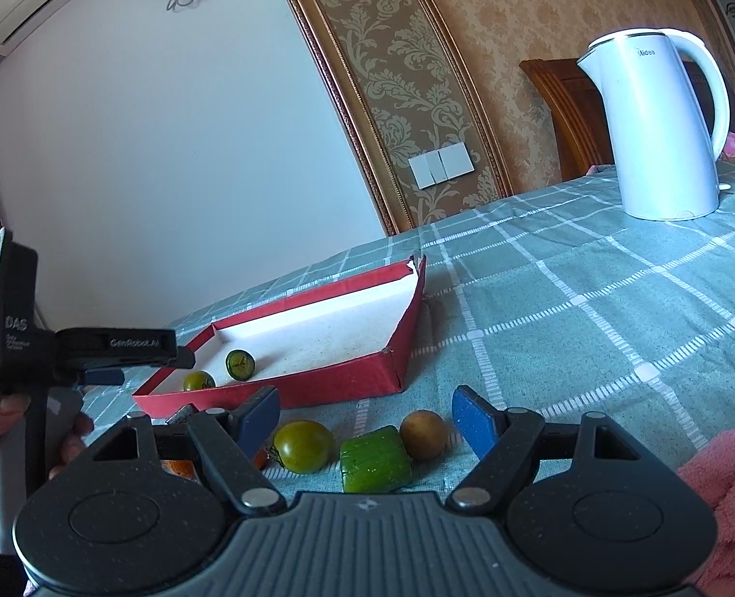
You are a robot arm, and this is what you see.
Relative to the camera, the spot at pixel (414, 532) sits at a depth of 5 cm.
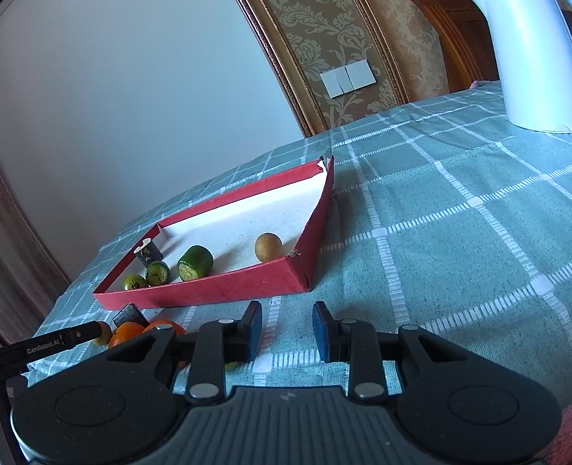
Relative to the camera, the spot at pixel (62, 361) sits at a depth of 27 cm.
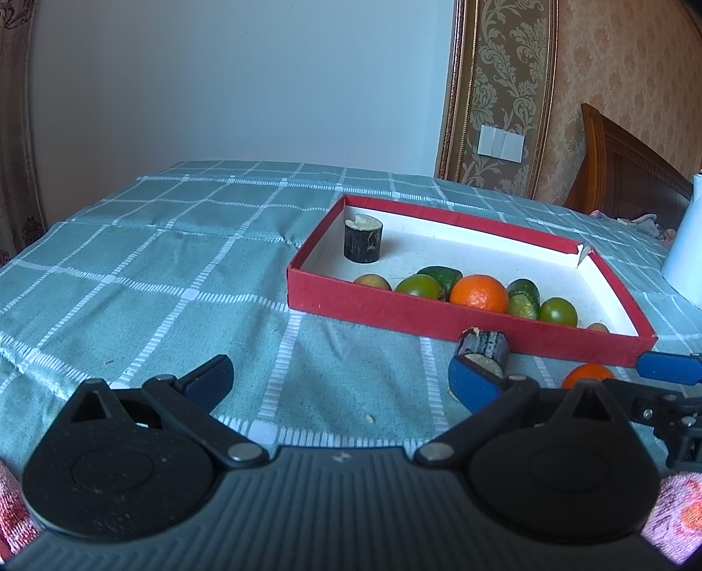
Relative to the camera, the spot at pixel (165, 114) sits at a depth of 71 cm.
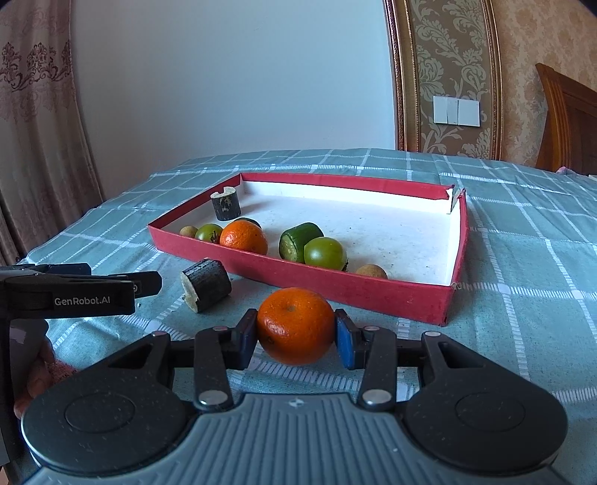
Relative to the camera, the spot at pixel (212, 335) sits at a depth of 9 cm.
